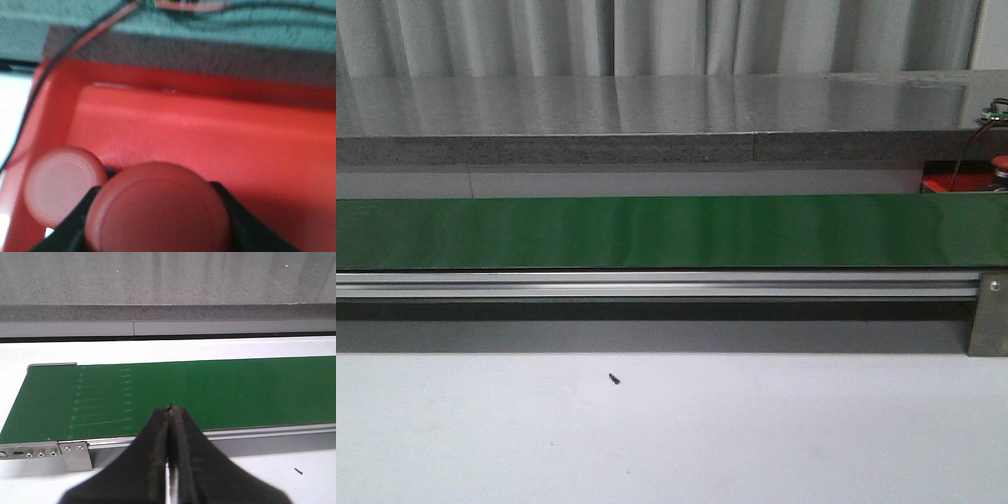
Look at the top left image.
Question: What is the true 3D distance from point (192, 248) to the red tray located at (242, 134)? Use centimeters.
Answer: The distance separating point (192, 248) and the red tray located at (242, 134) is roughly 17.0 cm.

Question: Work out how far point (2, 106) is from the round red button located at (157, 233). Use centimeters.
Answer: Going straight from point (2, 106) to the round red button located at (157, 233) covers 21.7 cm.

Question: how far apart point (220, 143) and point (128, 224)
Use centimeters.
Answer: The estimated distance from point (128, 224) to point (220, 143) is 16.6 cm.

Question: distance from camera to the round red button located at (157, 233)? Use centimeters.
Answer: From the viewpoint of this photo, the round red button located at (157, 233) is 8.1 cm away.

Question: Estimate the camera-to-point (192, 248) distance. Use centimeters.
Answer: Measured from the camera, point (192, 248) is 8.1 cm away.

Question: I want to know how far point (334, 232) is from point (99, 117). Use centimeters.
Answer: distance from point (334, 232) to point (99, 117) is roughly 17.6 cm

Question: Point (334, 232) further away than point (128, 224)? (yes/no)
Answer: Yes

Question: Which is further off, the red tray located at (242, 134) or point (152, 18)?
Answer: Comparing how far the red tray located at (242, 134) and point (152, 18) are from the camera, the farther is the red tray located at (242, 134).

